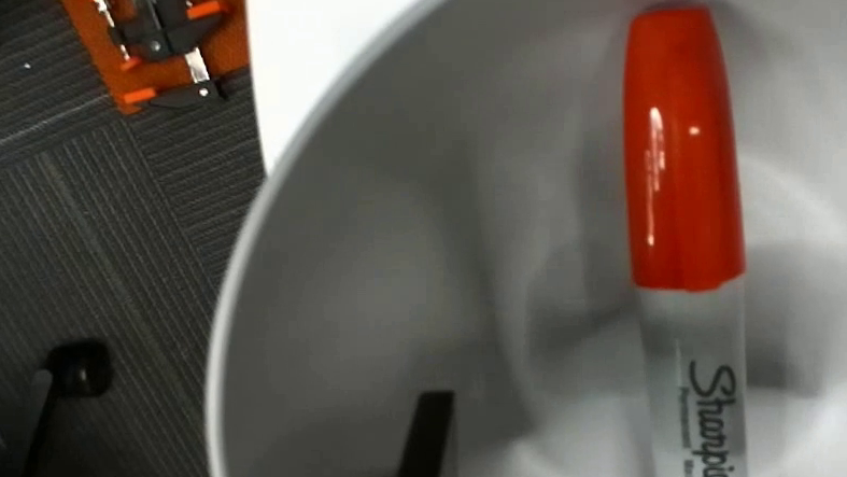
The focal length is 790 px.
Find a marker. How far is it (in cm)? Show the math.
Position in the image: (691, 265)
Opposite edges: (638, 304), (743, 296)
Apparent size = sqrt((743 - 638)**2 + (304 - 296)**2) = 105 px
Actual size ~ 2.0 cm
Depth = focal length * actual size / apparent size = 790 * 2.0 / 105 = 15.0 cm
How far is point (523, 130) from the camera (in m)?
0.16
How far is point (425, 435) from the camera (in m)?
0.14
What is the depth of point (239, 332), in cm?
12.1
